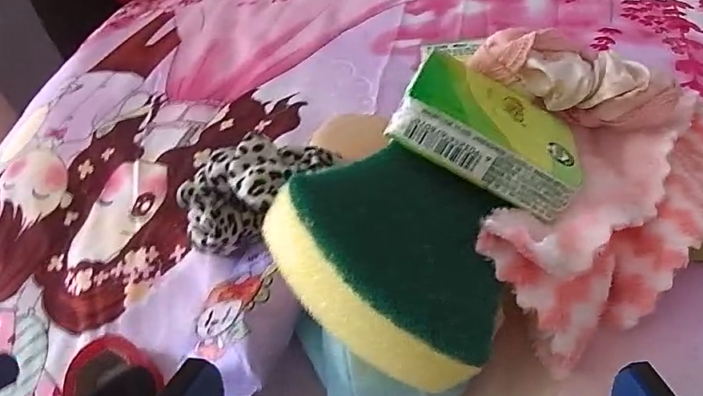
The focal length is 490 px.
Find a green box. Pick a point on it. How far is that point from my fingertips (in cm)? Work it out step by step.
Where the fingertips would meet: pixel (417, 358), depth ≈ 12.9 cm
Green box: pixel (486, 131), depth ≈ 15.1 cm
Forward = object depth - fingertip depth = 15.1 - 12.9 = 2.2 cm
Right of the fingertips ≈ 2.2 cm
Down from the fingertips ≈ -6.5 cm
Distance = sqrt(forward^2 + right^2 + down^2) = sqrt(2.2^2 + 2.2^2 + (-6.5)^2) = 7.2 cm
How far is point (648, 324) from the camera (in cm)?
18.3
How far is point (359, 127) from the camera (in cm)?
25.5
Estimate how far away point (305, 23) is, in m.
0.372
